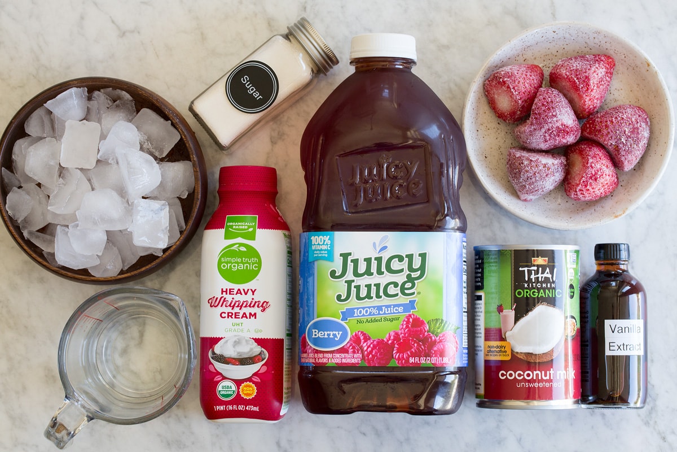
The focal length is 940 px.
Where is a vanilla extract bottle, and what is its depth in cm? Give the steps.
Location: (612, 333)
Endpoints: (612, 243), (614, 407)
Size in the image = √((614 − 612)² + (407 − 243)²) = 164 px
Real size ≈ 11.3 cm
Distance from the camera = focal length × real size / size in the image = 940 × 11.3 / 164 = 64.8 cm
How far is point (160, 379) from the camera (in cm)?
69.8
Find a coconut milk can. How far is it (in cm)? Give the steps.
Location: (527, 326)
Endpoints: (526, 245), (528, 407)
Size in the image = √((528 − 526)² + (407 − 245)²) = 162 px
Real size ≈ 11.0 cm
Distance from the camera = focal length × real size / size in the image = 940 × 11.0 / 162 = 63.8 cm
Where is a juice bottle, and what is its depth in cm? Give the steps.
Location: (382, 242)
Endpoints: (382, 410), (385, 33)
Size in the image = √((385 − 382)² + (410 − 33)²) = 377 px
Real size ≈ 25.7 cm
Distance from the camera = focal length × real size / size in the image = 940 × 25.7 / 377 = 64.1 cm
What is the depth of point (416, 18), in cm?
70.5
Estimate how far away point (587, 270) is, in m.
0.697
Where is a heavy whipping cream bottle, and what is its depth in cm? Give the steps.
Location: (246, 302)
Endpoints: (244, 420), (248, 166)
Size in the image = √((248 − 244)² + (420 − 166)²) = 254 px
Real size ≈ 17.5 cm
Distance from the camera = focal length × real size / size in the image = 940 × 17.5 / 254 = 64.8 cm
